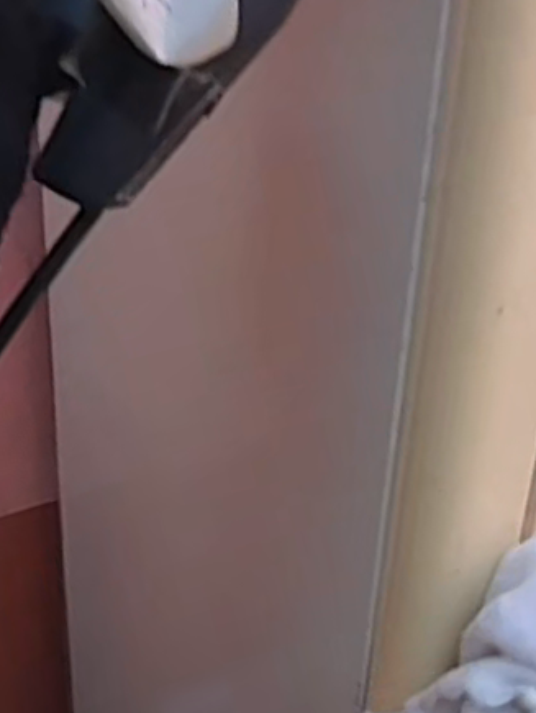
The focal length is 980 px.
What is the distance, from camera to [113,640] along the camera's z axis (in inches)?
25.28

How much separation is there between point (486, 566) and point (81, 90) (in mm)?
178

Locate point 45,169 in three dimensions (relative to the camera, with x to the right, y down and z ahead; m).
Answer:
(-0.046, -0.039, 0.201)

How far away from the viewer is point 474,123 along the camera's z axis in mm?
233

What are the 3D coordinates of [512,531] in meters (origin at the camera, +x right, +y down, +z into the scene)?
(0.072, 0.052, 0.289)

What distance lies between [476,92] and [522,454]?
0.104 metres

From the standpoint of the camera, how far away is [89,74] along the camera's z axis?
19.8 centimetres

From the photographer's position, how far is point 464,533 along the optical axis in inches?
11.08

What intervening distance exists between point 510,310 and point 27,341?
0.414 meters

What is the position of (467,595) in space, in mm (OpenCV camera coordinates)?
(59, 70, 289)

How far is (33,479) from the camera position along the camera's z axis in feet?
2.088

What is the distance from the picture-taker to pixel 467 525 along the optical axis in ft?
0.920

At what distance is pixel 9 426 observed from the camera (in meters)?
0.620

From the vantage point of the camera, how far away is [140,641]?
25.27 inches

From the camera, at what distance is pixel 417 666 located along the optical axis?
0.301 meters
